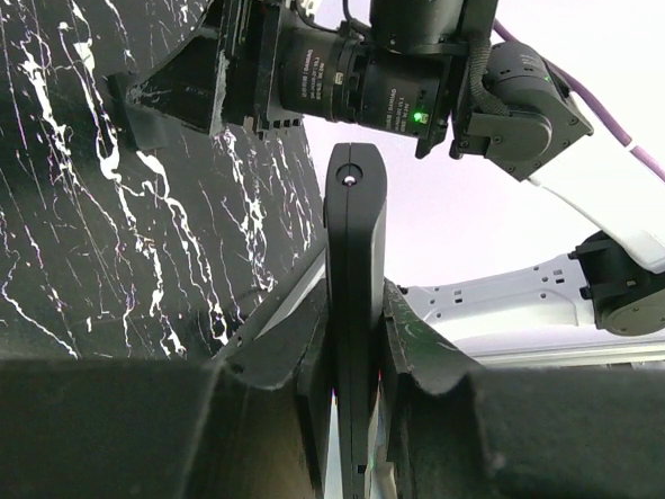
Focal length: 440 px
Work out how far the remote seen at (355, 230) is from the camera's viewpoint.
9.2 cm
